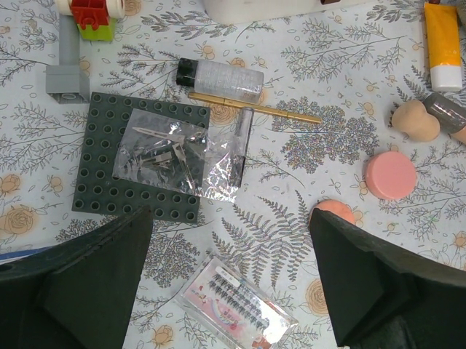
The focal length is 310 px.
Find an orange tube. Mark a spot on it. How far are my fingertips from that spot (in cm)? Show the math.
Where the fingertips would meet: pixel (229, 217), depth ≈ 14.9 cm
Orange tube: pixel (443, 35), depth ≈ 38.3 cm
Forward = object depth − fingertip depth = 38.3 − 14.9 = 23.4 cm
Right of the fingertips ≈ 26.0 cm
Down from the fingertips ≈ -19.5 cm
Distance = √(forward² + right² + down²) = √(23.4² + 26.0² + (-19.5)²) = 40.0 cm
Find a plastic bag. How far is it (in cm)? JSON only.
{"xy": [179, 152], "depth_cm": 32.1}
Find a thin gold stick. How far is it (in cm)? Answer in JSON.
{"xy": [256, 107], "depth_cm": 35.7}
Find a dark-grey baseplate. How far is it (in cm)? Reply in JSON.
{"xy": [99, 167], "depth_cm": 31.8}
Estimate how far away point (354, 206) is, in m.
0.359
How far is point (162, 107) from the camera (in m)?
0.333
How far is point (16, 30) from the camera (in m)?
0.339
